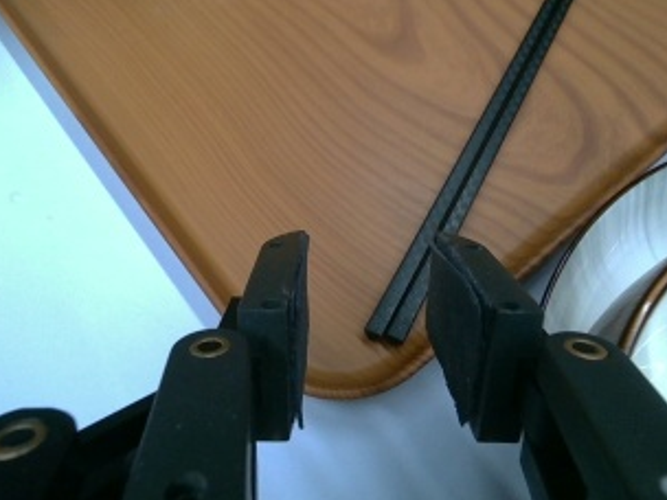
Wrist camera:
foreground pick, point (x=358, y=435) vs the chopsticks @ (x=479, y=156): point (x=358, y=435)
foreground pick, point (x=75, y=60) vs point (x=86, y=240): point (x=86, y=240)
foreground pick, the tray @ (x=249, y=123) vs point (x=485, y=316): point (x=485, y=316)
